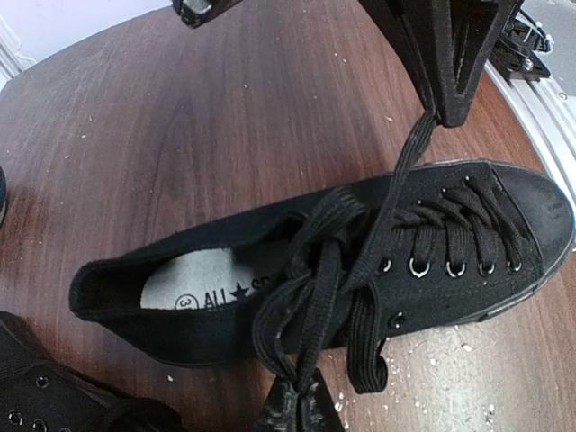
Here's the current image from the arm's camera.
If the gripper were to line up with the printed insole, would it shift left or right? Reply in plain English.
Answer:
Horizontally, the printed insole is offset from the gripper to the left.
Could you work out the full three-part move from my fingertips to the shoe at <94, 405> (inches)? Reply in plain English.
Answer:
From the current fingertip position, the shoe at <94, 405> is reached by moving 4.0 inches left, 1.5 inches down and 0.1 inches back.
Moving forward 3.9 inches along where it's aimed, does the hand stay short of the printed insole?
Answer:
No.
